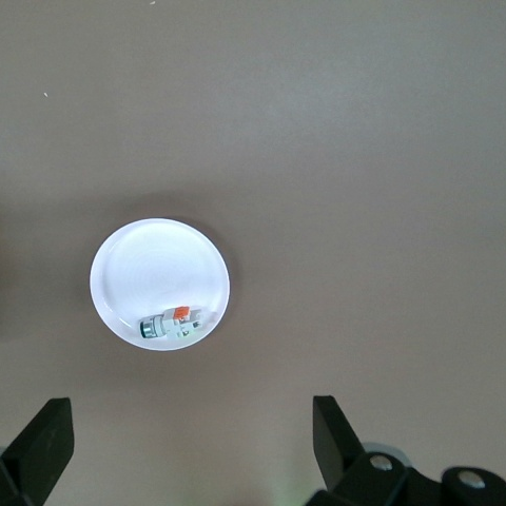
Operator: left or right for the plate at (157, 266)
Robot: Left
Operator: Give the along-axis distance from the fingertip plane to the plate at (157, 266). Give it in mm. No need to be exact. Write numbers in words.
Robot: Three hundred eighty-three millimetres
